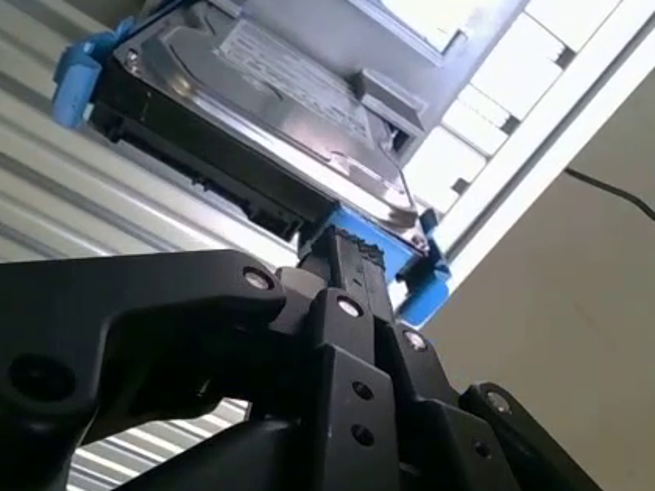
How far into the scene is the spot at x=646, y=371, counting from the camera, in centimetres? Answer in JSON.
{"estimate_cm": 141.9}
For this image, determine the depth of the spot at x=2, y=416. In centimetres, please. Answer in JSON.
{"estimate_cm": 6.1}
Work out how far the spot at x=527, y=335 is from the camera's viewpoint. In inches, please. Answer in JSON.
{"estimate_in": 53.5}
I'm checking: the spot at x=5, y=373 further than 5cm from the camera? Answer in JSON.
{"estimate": true}
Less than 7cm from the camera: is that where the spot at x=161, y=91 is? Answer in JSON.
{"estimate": false}
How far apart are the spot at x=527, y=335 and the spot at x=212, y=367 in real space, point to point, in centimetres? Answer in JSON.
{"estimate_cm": 135.4}
